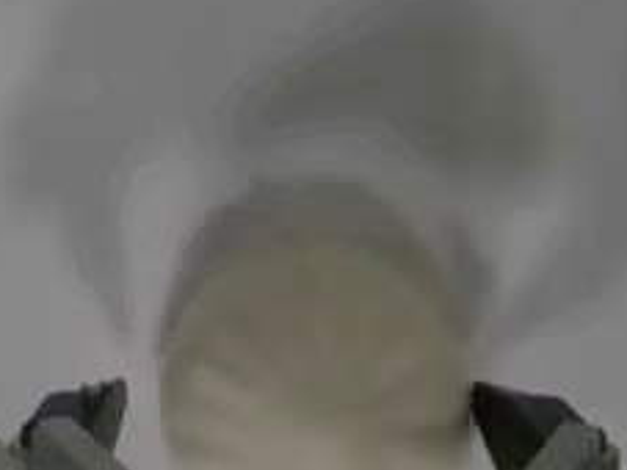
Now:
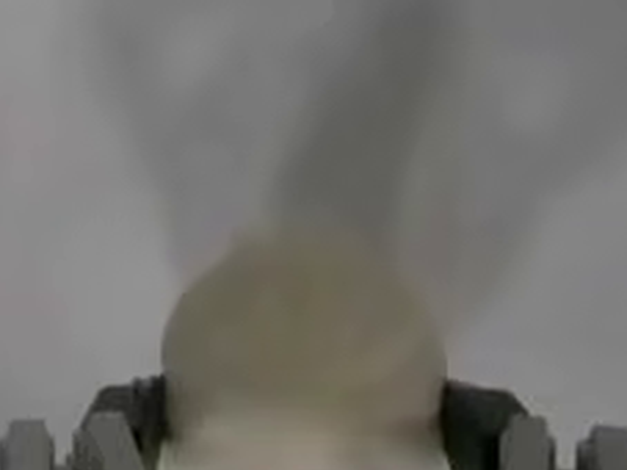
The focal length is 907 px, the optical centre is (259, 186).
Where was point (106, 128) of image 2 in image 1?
[91, 118]
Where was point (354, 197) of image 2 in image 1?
[388, 204]
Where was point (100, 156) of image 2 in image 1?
[84, 151]
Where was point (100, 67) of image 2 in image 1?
[85, 44]
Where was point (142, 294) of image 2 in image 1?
[132, 317]
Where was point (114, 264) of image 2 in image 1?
[100, 280]
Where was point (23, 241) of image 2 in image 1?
out of view
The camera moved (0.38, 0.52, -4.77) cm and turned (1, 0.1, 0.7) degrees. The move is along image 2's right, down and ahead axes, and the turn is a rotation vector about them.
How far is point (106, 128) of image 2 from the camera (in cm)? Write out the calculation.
Same point in image 1: (91, 118)
Lens distortion: small
Corrected for the turn = (91, 118) rotated by (-1, -0.1, -0.7) degrees = (89, 136)
Disparity in x = 89 − 106 = -17 px
Pixels from centre = 89 − 259 = -170 px
Depth = (focal length × move right − pixels from centre × move ahead) / disparity = (907 × 0.38 − (-170) × (-4.77)) / (-17) = (344.66 − 810.9) / (-17) = -466.24 / (-17) = 27.4 cm
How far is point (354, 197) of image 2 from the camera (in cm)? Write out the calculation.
Same point in image 1: (388, 204)
Lens distortion: small
Corrected for the turn = (388, 204) rotated by (-1, -0.1, -0.7) degrees = (387, 218)
Disparity in x = 387 − 354 = 33 px
Pixels from centre = 387 − 259 = 128 px
Depth = (focal length × move right − pixels from centre × move ahead) / disparity = (907 × 0.38 − 128 × (-4.77)) / 33 = (344.66 − (-610.56)) / 33 = 955.22 / 33 = 28.9 cm
